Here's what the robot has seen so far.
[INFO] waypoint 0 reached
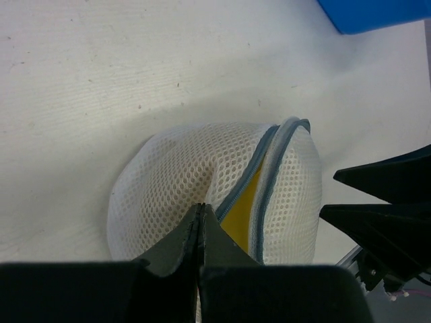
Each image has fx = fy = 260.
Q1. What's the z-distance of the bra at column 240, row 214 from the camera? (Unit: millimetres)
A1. 166

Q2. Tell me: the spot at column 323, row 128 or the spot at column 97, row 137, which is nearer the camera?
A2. spot at column 97, row 137

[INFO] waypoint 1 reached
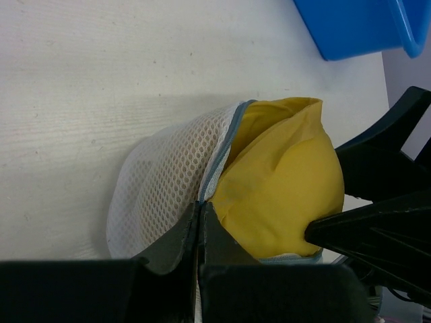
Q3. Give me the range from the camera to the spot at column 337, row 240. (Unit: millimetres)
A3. 163

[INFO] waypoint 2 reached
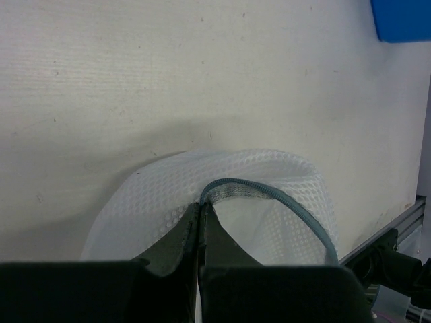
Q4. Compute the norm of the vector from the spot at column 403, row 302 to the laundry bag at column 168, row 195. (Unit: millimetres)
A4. 763

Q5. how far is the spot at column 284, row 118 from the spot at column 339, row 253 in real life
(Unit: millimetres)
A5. 251

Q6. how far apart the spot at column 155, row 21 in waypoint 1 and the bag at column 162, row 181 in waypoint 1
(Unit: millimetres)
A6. 165

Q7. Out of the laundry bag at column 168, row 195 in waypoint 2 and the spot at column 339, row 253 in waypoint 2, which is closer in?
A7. laundry bag at column 168, row 195 in waypoint 2

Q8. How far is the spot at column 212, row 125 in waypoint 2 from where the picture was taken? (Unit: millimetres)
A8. 211

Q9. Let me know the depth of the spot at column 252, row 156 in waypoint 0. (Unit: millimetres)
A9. 161

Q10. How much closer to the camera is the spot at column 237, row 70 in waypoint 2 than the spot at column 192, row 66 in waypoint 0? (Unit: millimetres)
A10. 36

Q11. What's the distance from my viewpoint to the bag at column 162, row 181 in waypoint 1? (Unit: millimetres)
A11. 163

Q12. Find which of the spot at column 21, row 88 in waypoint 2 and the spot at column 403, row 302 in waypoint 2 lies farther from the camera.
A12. spot at column 403, row 302 in waypoint 2

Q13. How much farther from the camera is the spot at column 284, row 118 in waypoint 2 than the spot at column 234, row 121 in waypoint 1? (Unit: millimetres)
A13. 107

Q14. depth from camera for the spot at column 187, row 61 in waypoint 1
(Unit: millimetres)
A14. 263

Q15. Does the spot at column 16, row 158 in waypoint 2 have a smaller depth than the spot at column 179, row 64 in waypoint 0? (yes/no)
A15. yes

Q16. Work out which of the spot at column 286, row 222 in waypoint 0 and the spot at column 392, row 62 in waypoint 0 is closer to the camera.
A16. spot at column 286, row 222 in waypoint 0

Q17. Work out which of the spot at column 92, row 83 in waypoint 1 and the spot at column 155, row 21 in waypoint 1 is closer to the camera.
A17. spot at column 92, row 83 in waypoint 1

